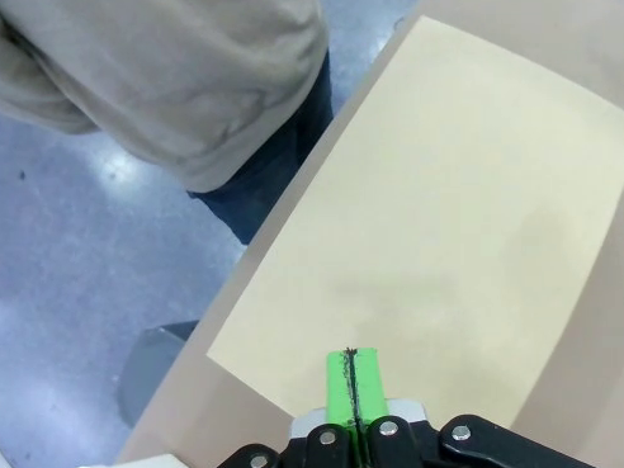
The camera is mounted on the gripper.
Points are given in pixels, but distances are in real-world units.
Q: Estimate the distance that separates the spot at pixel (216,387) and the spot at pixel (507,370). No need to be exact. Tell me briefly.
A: About 29 centimeters apart.
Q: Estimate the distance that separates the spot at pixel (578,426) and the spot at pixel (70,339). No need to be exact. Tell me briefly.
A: About 174 centimeters apart.
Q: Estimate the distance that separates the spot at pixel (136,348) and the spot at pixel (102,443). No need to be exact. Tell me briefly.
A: About 77 centimeters apart.
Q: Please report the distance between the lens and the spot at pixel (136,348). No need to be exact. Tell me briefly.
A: About 102 centimeters.
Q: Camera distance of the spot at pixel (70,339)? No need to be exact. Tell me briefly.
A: About 160 centimeters from the camera.
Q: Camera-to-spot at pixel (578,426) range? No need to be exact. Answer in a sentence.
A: It's roughly 37 centimeters from the lens.
